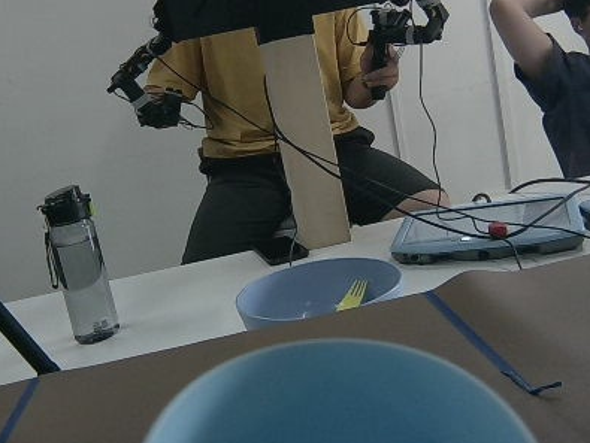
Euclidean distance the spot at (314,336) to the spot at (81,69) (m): 1.996
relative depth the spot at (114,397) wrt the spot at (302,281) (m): -0.279
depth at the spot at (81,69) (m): 2.388
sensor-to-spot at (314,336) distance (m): 0.657
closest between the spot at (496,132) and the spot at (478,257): spot at (478,257)
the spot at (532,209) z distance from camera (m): 1.186
